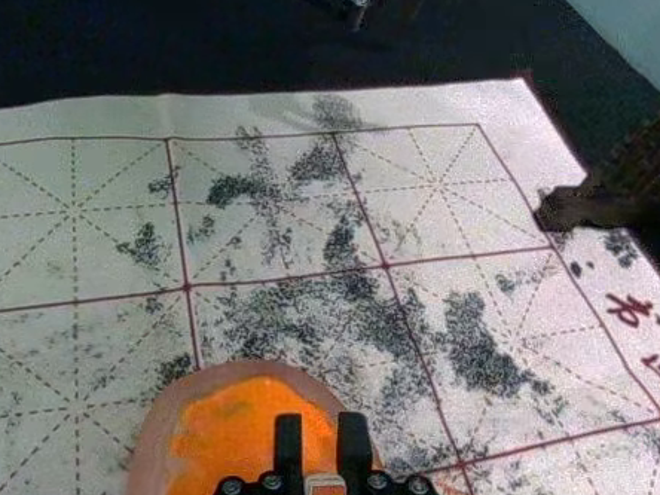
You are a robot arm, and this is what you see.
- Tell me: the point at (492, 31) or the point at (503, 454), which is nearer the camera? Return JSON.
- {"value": "point at (503, 454)"}
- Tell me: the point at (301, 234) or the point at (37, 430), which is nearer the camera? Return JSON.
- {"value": "point at (37, 430)"}
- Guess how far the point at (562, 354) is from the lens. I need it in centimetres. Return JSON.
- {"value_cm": 28.0}
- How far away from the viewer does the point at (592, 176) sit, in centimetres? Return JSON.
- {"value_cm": 30.9}
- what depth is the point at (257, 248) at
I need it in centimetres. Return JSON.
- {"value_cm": 28.7}
